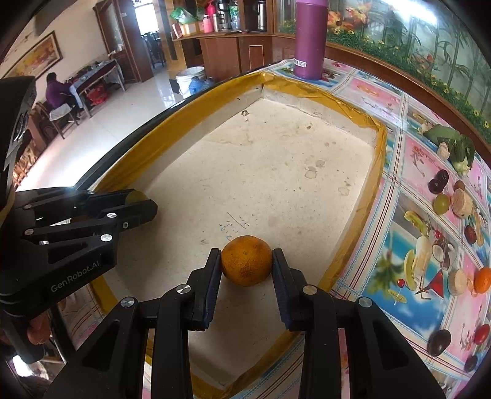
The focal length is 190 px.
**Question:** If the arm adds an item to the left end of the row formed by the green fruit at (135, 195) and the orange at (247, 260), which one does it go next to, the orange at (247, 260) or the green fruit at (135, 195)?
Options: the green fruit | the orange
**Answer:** the green fruit

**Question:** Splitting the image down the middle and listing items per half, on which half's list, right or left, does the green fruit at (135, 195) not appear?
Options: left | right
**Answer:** right

